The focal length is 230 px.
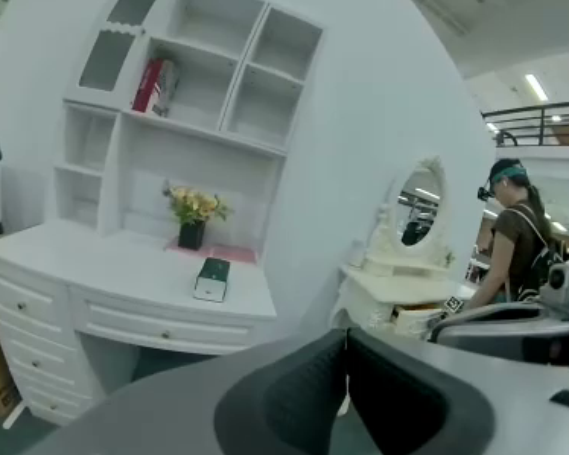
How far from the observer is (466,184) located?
4.951 feet

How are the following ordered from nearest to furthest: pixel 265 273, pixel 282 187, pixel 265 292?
pixel 265 292 → pixel 282 187 → pixel 265 273

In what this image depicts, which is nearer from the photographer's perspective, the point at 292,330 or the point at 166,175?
the point at 166,175

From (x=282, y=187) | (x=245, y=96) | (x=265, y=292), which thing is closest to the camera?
(x=265, y=292)

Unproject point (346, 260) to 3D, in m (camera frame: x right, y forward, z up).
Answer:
(0.379, 1.394, -0.213)

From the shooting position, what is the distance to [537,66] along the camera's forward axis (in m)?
2.024

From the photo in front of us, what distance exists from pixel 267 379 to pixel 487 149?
2.450 m

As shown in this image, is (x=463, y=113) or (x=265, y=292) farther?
(x=463, y=113)

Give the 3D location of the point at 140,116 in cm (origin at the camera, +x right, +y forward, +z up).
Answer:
(-58.2, 82.4, 42.0)

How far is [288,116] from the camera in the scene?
1145 mm

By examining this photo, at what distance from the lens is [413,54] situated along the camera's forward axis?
1.177 meters

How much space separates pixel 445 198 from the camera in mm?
1424

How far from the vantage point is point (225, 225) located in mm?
1215

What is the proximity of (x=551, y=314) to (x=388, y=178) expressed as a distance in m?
1.392

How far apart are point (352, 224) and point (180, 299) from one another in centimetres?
101.5

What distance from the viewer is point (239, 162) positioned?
1168 millimetres

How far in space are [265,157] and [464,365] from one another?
121.3 cm

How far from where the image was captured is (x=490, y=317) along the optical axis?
0.114 metres

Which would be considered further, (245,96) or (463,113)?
(463,113)

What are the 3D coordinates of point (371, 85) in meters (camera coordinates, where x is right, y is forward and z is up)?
(0.487, 1.175, 0.864)

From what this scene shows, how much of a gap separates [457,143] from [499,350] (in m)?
1.945

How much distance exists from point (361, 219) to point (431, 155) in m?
0.683

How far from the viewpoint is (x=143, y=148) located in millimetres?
1053
